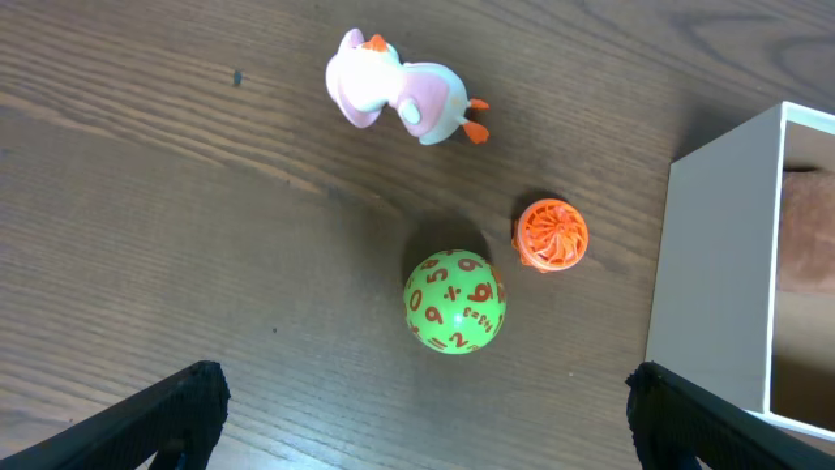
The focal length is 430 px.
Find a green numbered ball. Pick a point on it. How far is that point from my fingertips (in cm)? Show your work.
Where the fingertips would meet: pixel (416, 385), depth: about 9.5 cm
Green numbered ball: pixel (453, 295), depth: about 24.6 cm
Forward = object depth - fingertip depth = 24.6 - 9.5 = 15.1 cm
Right of the fingertips: about 2.0 cm
Down from the fingertips: about 0.1 cm
Straight-line distance = sqrt(forward^2 + right^2 + down^2) = sqrt(15.1^2 + 2.0^2 + 0.1^2) = 15.2 cm
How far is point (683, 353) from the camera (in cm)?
28.3
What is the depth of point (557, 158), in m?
0.344
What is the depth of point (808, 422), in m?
0.313
